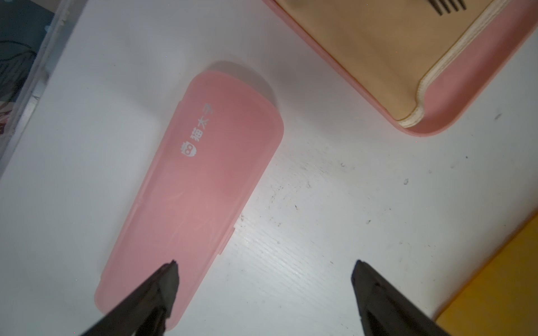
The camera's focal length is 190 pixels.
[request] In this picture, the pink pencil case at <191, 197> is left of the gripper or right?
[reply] left
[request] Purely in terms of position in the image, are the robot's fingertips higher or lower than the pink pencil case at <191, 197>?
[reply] lower
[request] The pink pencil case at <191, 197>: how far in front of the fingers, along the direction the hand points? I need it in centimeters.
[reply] 5.8
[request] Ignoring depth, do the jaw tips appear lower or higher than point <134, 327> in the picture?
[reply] higher
